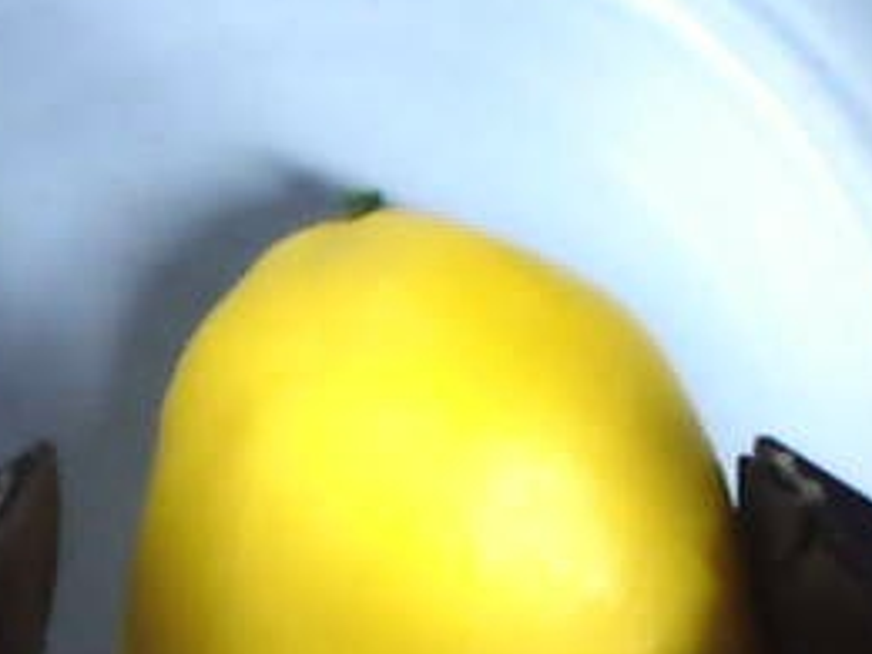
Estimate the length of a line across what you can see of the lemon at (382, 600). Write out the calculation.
True size ~ 5.3 cm
Edge pixels: (129, 600), (742, 600)
Size in the image = 742 - 129 = 613 px
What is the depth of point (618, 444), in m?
0.126
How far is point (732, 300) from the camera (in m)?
0.211
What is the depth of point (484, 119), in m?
0.213
